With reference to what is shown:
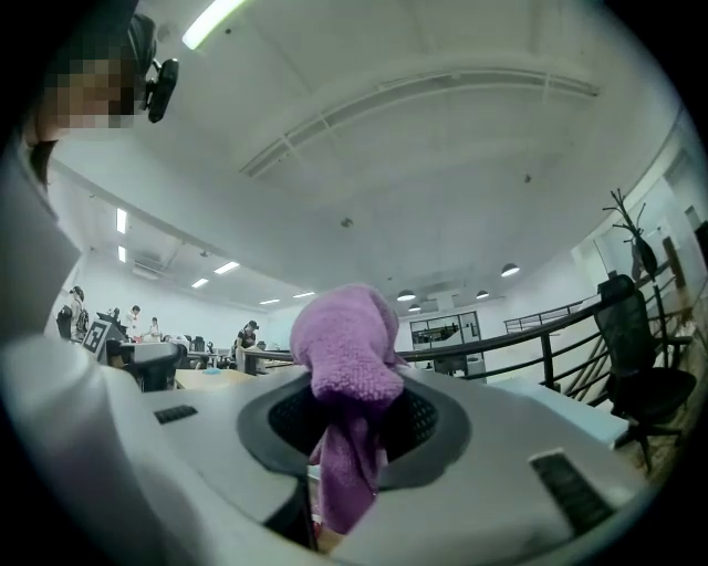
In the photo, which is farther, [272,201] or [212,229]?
[272,201]

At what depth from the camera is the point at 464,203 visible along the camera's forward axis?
2934 millimetres

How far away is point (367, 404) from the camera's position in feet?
0.220

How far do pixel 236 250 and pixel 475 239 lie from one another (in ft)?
17.328

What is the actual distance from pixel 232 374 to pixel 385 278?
4902 millimetres

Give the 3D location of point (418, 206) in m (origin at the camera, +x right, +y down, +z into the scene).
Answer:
(1.356, -1.495, 3.089)

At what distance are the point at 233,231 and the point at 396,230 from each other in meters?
3.207

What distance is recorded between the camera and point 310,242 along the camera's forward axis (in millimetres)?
3322

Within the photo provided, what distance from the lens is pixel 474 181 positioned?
8.050 ft

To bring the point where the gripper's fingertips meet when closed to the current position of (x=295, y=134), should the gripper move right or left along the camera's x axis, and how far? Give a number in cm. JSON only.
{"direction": "left", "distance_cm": 72.0}

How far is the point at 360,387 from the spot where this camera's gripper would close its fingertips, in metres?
0.043

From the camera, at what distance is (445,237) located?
3.851 m

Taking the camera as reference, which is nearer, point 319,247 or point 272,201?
point 272,201

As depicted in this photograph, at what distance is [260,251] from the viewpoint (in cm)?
240.0

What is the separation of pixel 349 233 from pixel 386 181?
1452mm

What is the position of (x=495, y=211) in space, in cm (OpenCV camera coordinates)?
(329.4, -157.1, 298.6)

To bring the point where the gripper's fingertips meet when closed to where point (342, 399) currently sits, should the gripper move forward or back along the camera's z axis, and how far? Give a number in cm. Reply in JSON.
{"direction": "back", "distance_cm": 3.8}

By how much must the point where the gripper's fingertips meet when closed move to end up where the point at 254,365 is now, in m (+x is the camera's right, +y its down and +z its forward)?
(-1.206, 1.022, 1.692)

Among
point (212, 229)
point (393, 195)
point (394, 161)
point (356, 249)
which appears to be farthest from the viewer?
point (356, 249)

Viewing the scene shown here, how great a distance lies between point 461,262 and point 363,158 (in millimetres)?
4399

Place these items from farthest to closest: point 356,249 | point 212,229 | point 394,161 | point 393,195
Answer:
point 356,249 → point 393,195 → point 394,161 → point 212,229

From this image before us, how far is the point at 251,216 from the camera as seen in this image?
229.3 centimetres

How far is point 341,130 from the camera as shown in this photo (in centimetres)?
186.4

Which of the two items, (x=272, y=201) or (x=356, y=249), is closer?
(x=272, y=201)

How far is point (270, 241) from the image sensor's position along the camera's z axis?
2.563 meters

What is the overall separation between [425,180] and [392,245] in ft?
6.063

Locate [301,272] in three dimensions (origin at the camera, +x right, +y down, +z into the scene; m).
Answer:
(-0.968, -0.144, 3.150)
